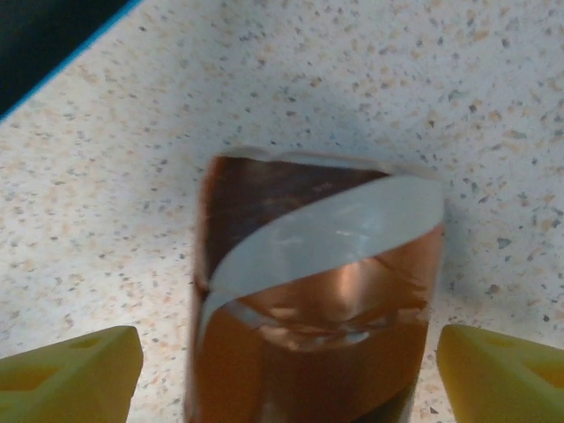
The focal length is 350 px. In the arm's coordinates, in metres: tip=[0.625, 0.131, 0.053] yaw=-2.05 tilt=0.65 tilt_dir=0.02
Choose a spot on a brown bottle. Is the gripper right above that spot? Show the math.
Brown bottle: pixel (323, 345)
Spot straight below the gripper: (288, 343)
Offset right in the image ≈ 0.013 m
Offset up in the image ≈ 0.005 m
Image right, in the arm's axes = (cos(yaw), sin(yaw)) = (cos(-2.05), sin(-2.05)) = (-0.461, -0.887)
Image up, in the arm's axes = (-sin(yaw), cos(yaw)) = (0.887, -0.461)
Move = offset right × image right + offset up × image up = 0.013 × (-0.461, -0.887) + 0.005 × (0.887, -0.461) = (-0.002, -0.014) m
Goal = tip + move = (0.625, 0.131) + (-0.002, -0.014) = (0.623, 0.117) m
Length of the move = √((-0.002)² + (-0.014)²) = 0.014 m
Lined up (within 0.02 m)? 0.014 < 0.02, so yes
